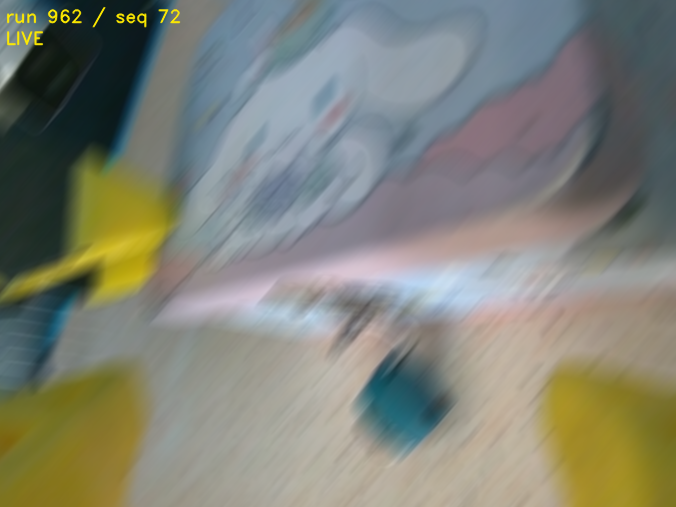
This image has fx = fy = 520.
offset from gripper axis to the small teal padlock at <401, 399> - Right 1.9 centimeters, then down 5.0 centimeters.
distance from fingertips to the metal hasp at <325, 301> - 4.8 centimeters.
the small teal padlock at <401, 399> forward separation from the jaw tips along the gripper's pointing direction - 4.4 centimeters.
